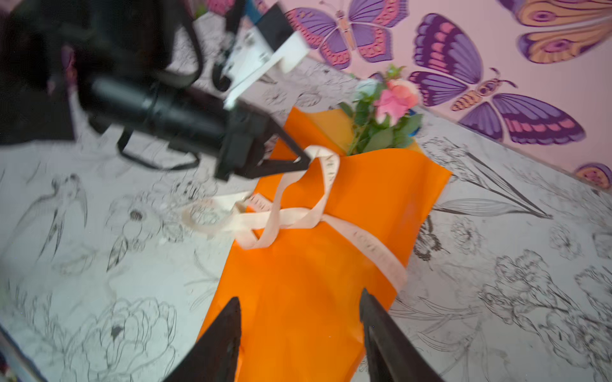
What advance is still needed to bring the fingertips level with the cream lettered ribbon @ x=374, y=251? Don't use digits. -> Five inches.
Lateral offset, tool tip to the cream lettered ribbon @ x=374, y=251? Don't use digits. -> Four inches to the right.
